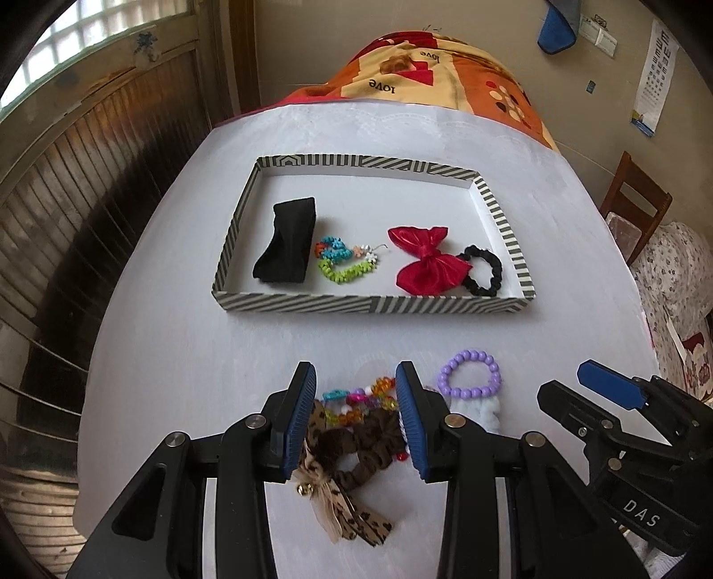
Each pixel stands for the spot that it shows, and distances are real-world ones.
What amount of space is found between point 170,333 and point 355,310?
0.194m

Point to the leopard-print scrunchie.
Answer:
(361, 446)

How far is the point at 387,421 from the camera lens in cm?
20.1

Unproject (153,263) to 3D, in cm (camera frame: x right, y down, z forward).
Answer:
(-25.3, -4.3, 27.2)

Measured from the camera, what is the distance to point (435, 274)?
10.49 inches

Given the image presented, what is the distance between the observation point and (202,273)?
272mm

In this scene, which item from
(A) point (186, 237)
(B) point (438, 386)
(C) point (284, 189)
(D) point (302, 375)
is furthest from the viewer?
(C) point (284, 189)

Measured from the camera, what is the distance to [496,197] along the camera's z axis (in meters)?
0.388

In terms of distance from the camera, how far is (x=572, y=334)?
0.899ft

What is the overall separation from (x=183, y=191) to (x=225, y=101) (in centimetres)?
44.7

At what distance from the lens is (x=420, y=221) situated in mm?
336

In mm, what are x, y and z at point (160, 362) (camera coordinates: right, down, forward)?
(-196, 64, 218)

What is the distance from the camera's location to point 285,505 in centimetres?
17.2

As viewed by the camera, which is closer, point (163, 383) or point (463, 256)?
point (163, 383)

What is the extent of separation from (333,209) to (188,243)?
0.623 feet

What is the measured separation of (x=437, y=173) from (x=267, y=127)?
11.72 inches

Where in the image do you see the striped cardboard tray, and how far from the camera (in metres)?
[374,306], 0.248 metres

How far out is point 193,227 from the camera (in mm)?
303

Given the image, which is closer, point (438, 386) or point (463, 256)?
point (438, 386)
